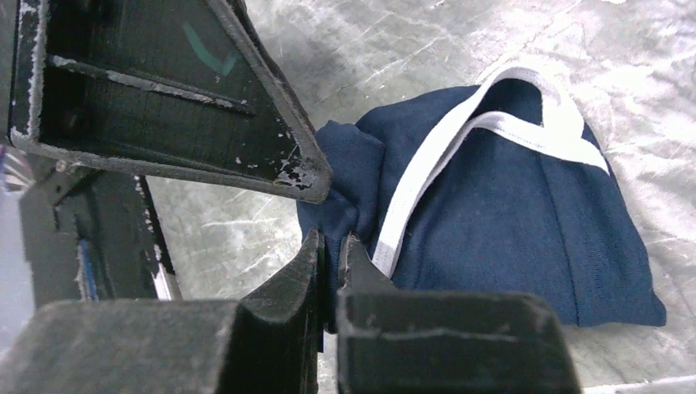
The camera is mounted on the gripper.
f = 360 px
**The surface at x=623, y=115 closer than the surface at x=130, y=267? Answer yes or no.**
Yes.

**What's the length of the vector from the surface at x=130, y=267 to the surface at x=292, y=234? Measure in cm. Roughly is fine. Number only.**
12

**Does the surface at x=292, y=234 fall at a range of less than 38 centimetres from the camera? Answer yes or no.**
Yes.

**Hey, which is nearer the camera, the surface at x=11, y=199 or the surface at x=500, y=78?**
surface at x=500, y=78

**How far is the surface at x=37, y=59 from where the picture was taken? Measure in cm. Roughly is fine. Number only.**
8

